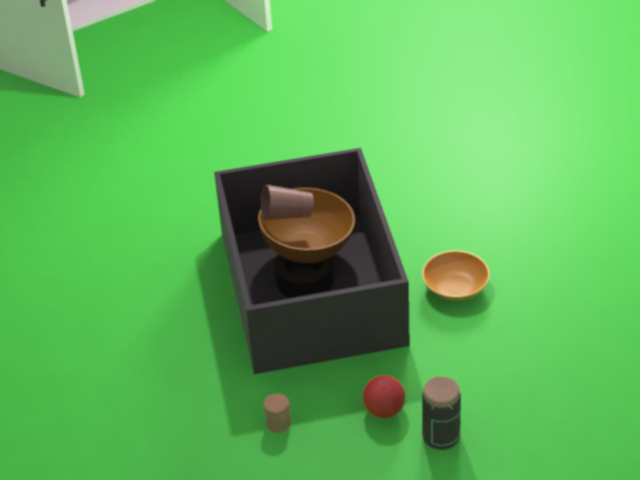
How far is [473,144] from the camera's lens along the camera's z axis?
10.956ft

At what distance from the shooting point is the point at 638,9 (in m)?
3.683

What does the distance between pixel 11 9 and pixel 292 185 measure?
0.842 meters

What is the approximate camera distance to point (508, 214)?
3167 millimetres

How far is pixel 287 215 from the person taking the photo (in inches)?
117.12

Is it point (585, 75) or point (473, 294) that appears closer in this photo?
point (473, 294)

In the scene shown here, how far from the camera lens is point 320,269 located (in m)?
3.000

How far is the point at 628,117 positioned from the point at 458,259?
60.9 centimetres

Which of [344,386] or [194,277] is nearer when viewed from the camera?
[344,386]

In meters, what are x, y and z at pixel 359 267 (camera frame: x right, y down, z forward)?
(0.079, 0.055, 3.068)

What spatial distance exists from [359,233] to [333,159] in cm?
17.0

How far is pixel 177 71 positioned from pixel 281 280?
2.629 ft

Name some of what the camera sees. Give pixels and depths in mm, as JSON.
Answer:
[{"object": "bowl", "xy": [455, 275], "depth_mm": 3036}, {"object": "cylinder", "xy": [277, 413], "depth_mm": 2729}]

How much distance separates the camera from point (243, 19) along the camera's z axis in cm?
373.5

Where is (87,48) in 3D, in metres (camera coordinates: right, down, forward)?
(-0.556, -0.458, 3.678)

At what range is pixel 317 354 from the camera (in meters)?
2.872

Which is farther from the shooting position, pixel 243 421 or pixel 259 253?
pixel 259 253

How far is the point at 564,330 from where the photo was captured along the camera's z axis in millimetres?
2917
